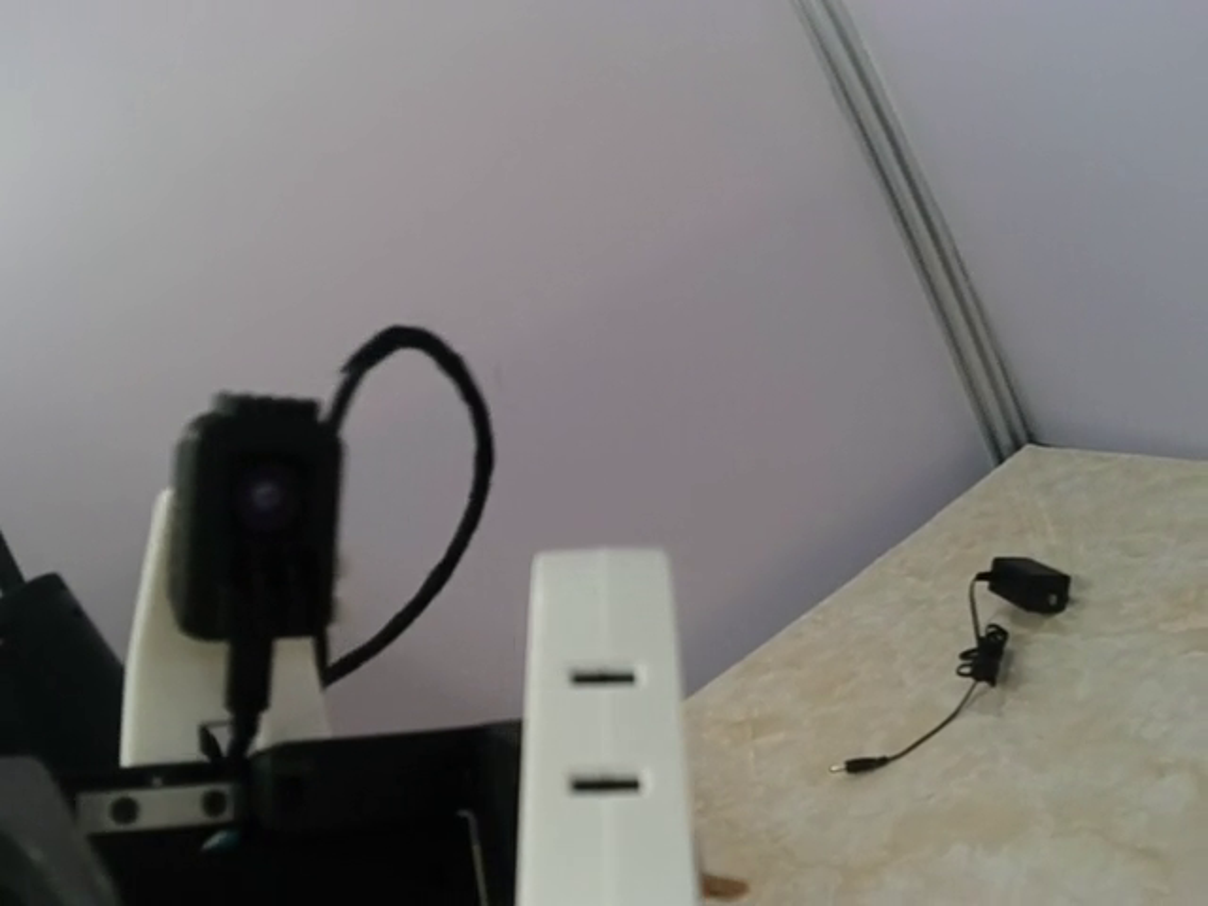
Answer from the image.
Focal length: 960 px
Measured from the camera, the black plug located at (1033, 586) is 61.7 cm away.
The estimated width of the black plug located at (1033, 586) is 3.4 cm.
